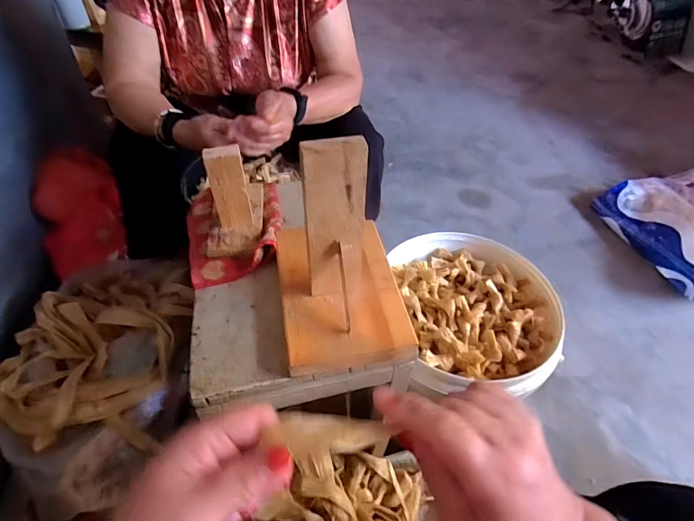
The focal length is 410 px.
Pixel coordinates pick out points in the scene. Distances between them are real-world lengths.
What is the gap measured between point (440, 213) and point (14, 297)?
121.4cm

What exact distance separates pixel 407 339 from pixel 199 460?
0.866 ft

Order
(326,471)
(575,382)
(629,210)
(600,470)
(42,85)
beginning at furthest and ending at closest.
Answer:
(629,210) → (42,85) → (575,382) → (600,470) → (326,471)

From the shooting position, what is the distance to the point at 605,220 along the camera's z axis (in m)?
1.327

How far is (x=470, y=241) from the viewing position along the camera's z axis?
30.25 inches

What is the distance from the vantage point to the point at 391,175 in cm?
154.1

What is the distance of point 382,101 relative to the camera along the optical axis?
197.5 centimetres

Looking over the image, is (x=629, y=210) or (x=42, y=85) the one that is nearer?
(x=42, y=85)

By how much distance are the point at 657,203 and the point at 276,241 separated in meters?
1.297

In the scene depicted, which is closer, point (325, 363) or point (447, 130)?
point (325, 363)

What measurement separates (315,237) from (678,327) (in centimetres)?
114.1

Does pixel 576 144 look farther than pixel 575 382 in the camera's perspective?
Yes

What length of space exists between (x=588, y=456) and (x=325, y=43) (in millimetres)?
985

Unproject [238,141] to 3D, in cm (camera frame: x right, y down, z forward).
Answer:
(-16.3, -18.0, 61.1)

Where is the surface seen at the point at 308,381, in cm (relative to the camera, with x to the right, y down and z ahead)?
(-4.3, 13.4, 45.2)

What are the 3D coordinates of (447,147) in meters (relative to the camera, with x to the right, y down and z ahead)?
(0.428, -0.483, 1.759)

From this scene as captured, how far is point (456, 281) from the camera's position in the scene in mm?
749

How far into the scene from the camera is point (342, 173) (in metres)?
0.367

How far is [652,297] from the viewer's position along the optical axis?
3.809ft

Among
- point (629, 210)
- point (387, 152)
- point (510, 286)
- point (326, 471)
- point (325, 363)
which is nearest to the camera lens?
point (325, 363)

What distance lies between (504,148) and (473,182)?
17.62 inches

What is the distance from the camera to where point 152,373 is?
0.711m

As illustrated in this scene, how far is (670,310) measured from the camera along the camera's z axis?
1.128m
